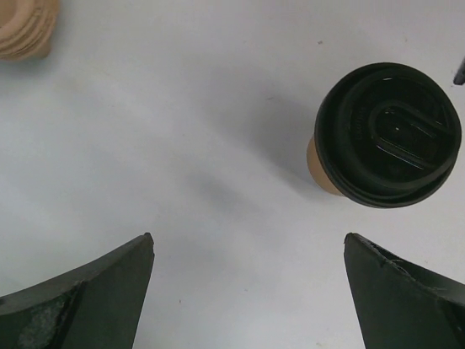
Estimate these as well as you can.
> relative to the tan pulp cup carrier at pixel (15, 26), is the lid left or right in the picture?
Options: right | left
right
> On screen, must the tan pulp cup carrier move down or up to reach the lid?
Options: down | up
down
